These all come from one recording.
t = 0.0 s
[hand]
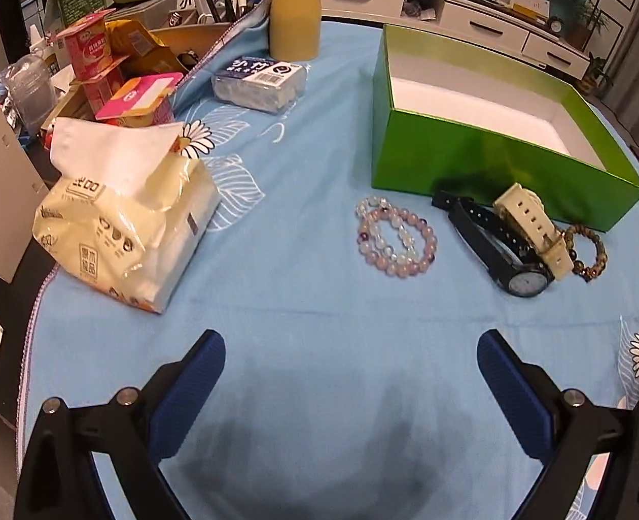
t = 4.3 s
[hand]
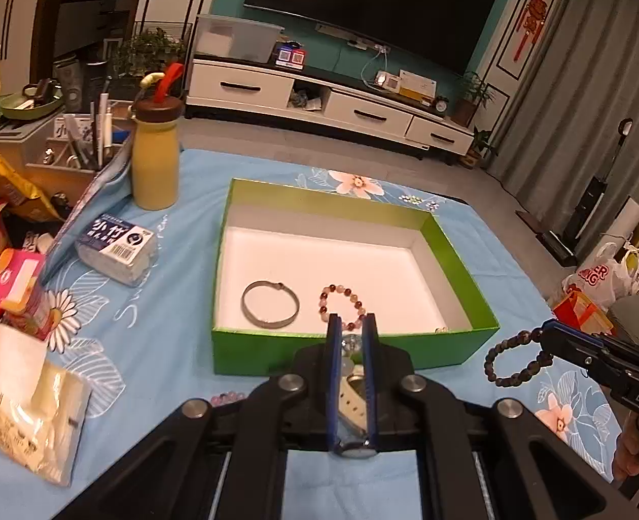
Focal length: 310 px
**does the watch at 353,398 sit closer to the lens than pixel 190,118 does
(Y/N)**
Y

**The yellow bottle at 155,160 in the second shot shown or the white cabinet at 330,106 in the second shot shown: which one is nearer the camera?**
The yellow bottle

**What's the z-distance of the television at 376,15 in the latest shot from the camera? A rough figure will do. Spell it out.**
Sixty-one inches

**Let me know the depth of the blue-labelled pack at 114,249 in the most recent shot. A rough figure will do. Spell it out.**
Eleven inches

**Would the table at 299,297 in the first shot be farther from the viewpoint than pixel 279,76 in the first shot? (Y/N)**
N

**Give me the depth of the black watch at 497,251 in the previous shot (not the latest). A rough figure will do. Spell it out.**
Seven inches

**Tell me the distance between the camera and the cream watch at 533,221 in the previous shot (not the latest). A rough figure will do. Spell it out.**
Seven inches

